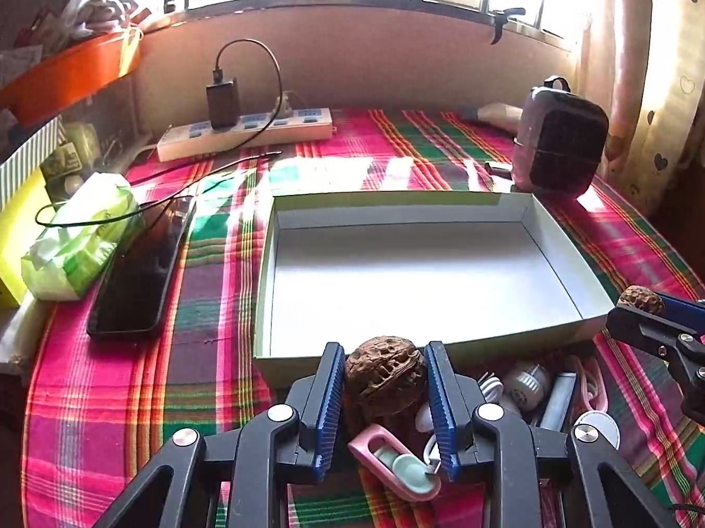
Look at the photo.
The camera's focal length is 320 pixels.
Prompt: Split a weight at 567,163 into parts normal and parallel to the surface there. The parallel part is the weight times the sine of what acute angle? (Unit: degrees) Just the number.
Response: 87

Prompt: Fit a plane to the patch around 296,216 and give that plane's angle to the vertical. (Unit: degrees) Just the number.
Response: 6

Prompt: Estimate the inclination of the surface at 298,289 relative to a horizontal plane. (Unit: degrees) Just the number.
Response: 1

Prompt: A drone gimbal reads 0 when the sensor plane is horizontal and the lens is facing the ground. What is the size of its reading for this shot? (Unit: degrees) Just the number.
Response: 45

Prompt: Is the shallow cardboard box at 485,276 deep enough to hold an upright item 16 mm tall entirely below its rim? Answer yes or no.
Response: yes

